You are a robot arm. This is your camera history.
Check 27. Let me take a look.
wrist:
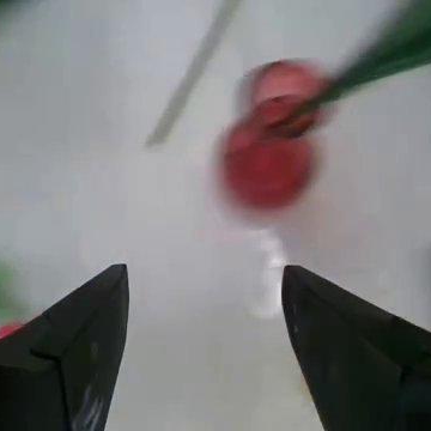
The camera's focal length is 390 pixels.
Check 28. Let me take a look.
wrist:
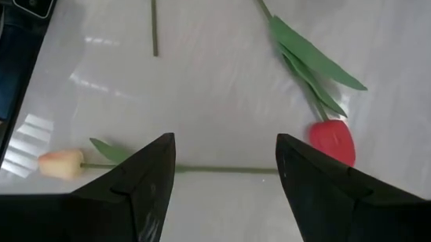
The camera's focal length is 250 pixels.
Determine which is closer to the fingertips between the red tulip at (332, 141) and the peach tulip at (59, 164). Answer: closer: the red tulip
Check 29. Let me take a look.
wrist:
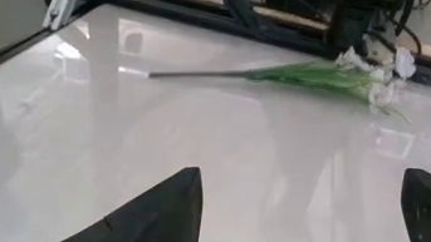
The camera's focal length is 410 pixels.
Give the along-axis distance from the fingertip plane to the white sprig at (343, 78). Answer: It's 37.9 centimeters.
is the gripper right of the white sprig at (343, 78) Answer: no
